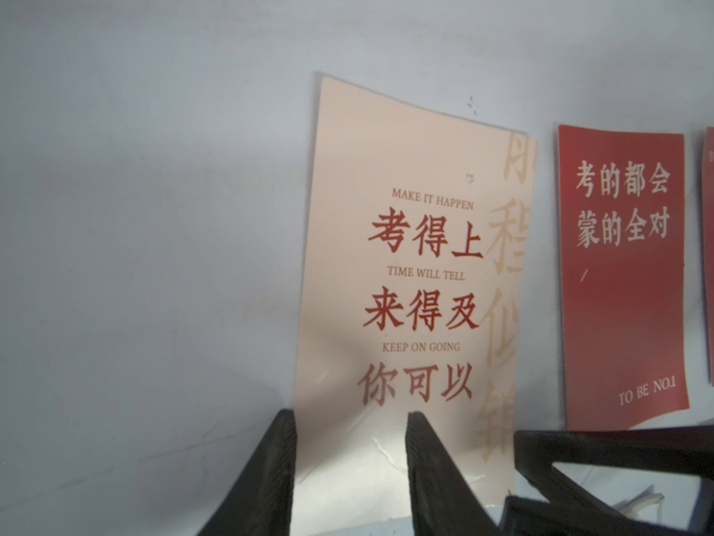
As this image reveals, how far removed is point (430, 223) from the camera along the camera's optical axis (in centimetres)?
11.4

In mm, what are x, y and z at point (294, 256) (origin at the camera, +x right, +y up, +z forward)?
(-20, 4, 98)

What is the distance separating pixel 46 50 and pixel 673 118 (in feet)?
0.867

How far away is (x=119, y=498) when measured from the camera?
0.281ft

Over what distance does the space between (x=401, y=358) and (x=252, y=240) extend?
0.065m

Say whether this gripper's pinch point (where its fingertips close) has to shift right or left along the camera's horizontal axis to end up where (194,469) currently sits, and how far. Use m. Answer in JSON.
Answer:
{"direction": "left", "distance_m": 0.050}

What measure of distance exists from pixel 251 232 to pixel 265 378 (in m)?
0.043

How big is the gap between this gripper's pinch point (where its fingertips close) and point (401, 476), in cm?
3.4

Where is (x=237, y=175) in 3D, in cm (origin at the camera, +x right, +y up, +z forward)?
(-3.6, 2.6, 9.1)

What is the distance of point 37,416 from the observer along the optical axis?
0.079m

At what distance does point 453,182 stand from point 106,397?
0.422 ft

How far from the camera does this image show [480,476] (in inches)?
4.91

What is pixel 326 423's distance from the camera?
103 millimetres

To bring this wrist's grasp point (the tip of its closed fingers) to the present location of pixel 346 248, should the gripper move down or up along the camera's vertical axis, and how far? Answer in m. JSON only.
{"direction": "up", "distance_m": 0.055}

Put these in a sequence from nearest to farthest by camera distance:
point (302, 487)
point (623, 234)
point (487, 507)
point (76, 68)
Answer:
point (76, 68) < point (302, 487) < point (487, 507) < point (623, 234)

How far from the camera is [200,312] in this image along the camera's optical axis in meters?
0.090

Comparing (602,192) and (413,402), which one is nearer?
(413,402)

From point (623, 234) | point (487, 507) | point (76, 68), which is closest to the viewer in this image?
point (76, 68)

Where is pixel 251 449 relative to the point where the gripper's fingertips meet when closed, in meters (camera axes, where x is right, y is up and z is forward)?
(-0.035, -0.005, 0.000)

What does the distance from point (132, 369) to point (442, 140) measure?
0.403 feet

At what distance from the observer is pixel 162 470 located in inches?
3.50

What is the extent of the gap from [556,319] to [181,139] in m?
0.161

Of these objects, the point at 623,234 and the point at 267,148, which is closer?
the point at 267,148

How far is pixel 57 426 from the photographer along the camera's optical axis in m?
0.081

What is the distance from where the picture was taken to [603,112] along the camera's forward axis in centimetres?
14.1

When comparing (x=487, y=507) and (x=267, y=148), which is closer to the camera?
(x=267, y=148)

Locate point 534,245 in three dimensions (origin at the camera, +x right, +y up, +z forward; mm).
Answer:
(78, 9, 131)
